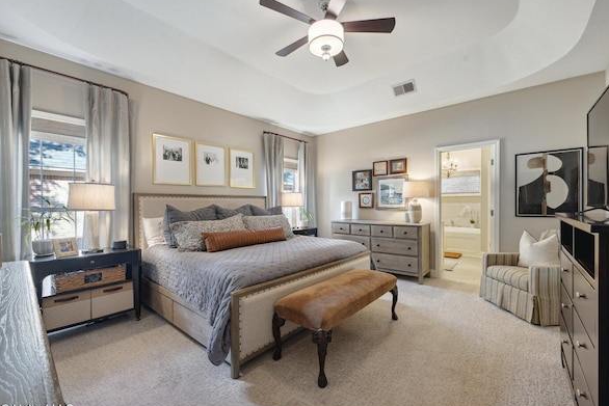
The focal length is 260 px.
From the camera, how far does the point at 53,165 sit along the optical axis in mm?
2994

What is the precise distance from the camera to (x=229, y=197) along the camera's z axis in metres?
4.33

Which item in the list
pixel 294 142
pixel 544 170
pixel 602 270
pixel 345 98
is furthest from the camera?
pixel 294 142

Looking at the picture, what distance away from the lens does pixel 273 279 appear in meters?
2.15

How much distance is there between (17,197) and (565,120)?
623cm

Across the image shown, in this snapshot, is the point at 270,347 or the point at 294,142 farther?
the point at 294,142

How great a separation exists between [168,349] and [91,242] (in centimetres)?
148

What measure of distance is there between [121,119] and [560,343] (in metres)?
4.93

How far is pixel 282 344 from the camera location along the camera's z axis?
230cm

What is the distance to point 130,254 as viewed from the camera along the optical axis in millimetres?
2854

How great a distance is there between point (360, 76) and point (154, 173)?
3.22m

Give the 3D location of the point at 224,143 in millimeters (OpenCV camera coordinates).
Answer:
(-1307, -977, 4429)

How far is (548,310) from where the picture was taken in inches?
99.7

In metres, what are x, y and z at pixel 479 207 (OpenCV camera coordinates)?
(4.09, 0.10, 5.96)

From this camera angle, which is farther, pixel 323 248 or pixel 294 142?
pixel 294 142

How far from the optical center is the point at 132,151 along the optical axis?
11.2 ft

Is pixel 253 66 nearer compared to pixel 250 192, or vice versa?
pixel 253 66

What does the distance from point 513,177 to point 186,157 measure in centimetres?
471

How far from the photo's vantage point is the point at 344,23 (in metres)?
2.30

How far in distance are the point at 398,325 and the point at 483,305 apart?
1.26 meters

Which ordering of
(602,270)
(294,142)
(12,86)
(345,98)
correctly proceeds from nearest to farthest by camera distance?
1. (602,270)
2. (12,86)
3. (345,98)
4. (294,142)

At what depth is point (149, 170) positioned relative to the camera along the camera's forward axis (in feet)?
11.9

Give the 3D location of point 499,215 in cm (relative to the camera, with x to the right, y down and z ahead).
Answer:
(284, 18, 370)
